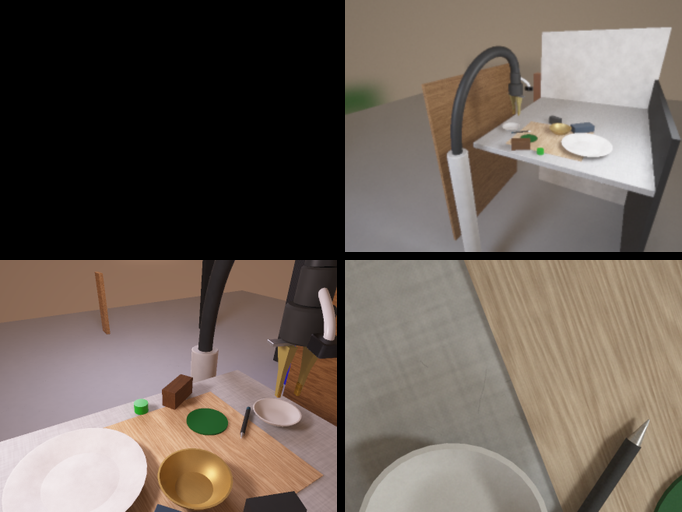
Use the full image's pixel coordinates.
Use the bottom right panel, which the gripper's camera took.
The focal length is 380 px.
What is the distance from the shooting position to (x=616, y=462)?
8.13 inches

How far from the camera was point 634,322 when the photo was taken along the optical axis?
0.202 meters

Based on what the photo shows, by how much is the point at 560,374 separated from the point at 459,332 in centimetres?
6.0

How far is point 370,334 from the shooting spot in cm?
20.5

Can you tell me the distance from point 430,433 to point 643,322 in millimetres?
132

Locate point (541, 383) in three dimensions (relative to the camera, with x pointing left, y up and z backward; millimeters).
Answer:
(-15, 2, -207)

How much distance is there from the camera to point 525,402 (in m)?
0.209

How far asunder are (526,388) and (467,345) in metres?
0.040

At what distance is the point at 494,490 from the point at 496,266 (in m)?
0.123

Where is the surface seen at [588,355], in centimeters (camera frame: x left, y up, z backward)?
(-4.1, 1.6, -20.5)

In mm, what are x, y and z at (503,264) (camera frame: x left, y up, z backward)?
(5, 64, -197)

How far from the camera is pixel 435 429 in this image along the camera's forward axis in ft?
0.700

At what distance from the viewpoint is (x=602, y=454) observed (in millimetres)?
214

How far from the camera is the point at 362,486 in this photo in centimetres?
21.8

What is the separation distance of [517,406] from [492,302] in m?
0.058

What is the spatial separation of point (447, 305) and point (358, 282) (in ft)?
0.157

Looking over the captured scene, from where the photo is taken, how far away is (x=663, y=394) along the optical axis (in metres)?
0.209

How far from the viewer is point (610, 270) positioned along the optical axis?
0.650 ft
